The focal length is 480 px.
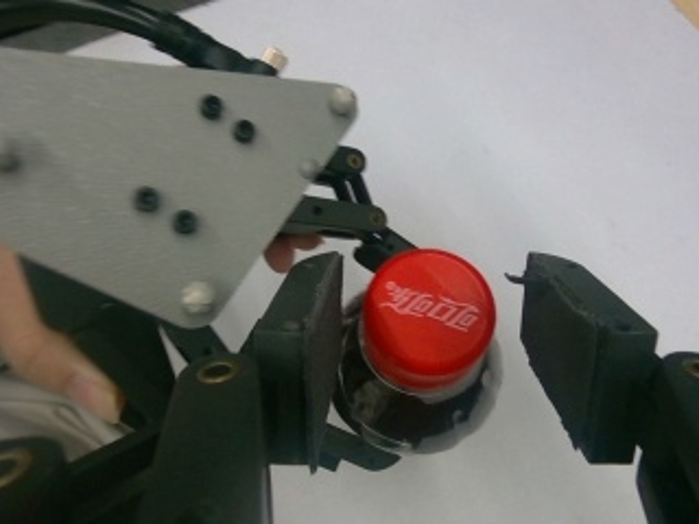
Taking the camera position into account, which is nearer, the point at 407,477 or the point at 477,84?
the point at 407,477

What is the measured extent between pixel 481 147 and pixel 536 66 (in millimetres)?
94

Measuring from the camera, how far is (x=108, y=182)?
6.9 centimetres

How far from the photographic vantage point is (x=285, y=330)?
0.088 m

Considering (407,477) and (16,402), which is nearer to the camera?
(407,477)

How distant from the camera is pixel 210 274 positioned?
7.5 cm

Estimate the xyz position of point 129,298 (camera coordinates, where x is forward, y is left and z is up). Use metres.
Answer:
(0.070, 0.031, -0.005)

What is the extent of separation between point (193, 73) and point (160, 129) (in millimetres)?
10

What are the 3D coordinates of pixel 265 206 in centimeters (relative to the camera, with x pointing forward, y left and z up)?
(8.0, 1.4, 0.9)

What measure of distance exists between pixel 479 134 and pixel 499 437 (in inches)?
8.71

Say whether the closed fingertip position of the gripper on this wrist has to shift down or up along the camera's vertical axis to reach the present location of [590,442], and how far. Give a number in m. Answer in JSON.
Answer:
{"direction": "down", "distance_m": 0.029}

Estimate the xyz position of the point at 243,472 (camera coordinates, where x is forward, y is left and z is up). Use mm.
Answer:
(63, 14, -27)

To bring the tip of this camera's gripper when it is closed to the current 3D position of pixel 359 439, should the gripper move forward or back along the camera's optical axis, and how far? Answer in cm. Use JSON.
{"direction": "forward", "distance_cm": 4.9}

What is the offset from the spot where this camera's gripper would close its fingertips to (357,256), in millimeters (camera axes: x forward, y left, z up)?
(80, 16, 9)

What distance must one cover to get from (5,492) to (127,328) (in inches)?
1.95

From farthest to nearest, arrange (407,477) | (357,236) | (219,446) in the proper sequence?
(407,477), (357,236), (219,446)

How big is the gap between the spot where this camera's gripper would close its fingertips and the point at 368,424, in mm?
59

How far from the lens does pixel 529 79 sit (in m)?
0.376

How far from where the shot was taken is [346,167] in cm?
17.3

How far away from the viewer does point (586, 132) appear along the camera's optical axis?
35.4 centimetres

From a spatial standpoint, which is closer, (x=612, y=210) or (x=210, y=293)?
(x=210, y=293)

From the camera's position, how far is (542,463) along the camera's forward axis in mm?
275

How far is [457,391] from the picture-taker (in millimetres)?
132

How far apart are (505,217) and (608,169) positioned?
0.298ft

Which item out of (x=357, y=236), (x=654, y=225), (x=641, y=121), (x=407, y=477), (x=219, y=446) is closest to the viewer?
(x=219, y=446)

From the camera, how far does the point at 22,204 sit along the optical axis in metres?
0.065

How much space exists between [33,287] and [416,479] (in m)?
0.241
